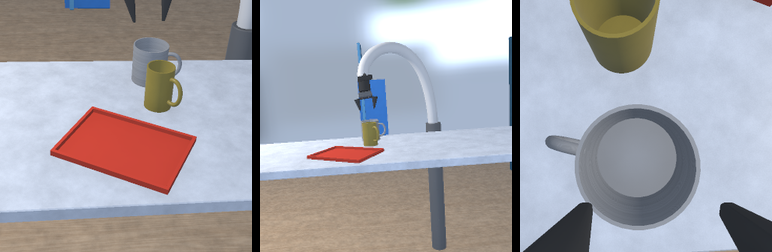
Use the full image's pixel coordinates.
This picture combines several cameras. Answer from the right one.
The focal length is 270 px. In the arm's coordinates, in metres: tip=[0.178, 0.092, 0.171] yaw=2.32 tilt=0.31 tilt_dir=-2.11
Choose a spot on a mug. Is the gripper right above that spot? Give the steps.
Mug: at (635, 165)
Where the gripper would land: (646, 172)
Gap right in the image ≈ -0.011 m
Gap up in the image ≈ 0.007 m
Image right, in the arm's axes = (cos(yaw), sin(yaw)) = (cos(2.32), sin(2.32)) = (-0.681, 0.732)
Image up, in the arm's axes = (-sin(yaw), cos(yaw)) = (-0.732, -0.681)
Move = gap right · image right + gap up · image up = -0.011 · (-0.681, 0.732) + 0.007 · (-0.732, -0.681) = (0.002, -0.013) m
Goal = tip + move = (0.178, 0.092) + (0.002, -0.013) = (0.180, 0.079) m
Length of the move = √(0.002² + (-0.013)²) = 0.013 m
Lined up (within 0.02 m)? 0.013 < 0.02, so yes
